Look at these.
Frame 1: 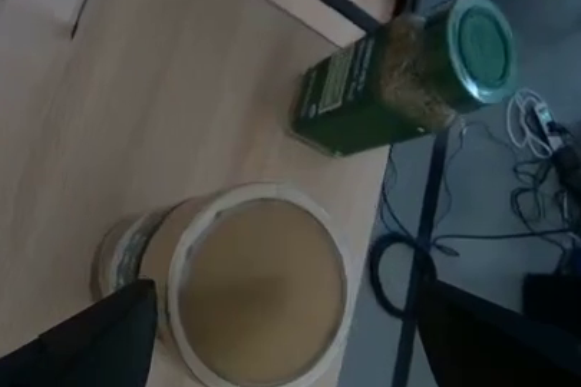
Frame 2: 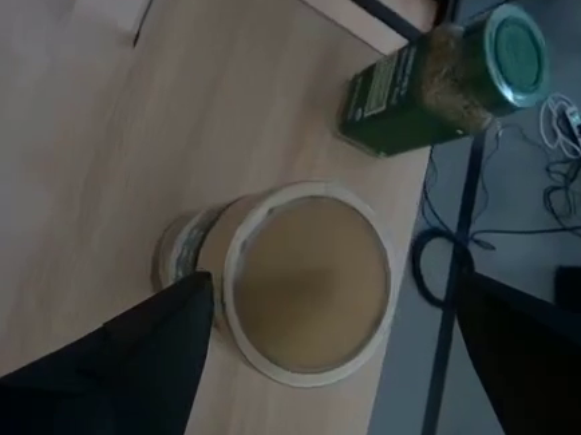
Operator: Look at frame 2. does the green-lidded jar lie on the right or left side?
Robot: right
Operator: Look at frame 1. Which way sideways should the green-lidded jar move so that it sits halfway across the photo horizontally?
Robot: left
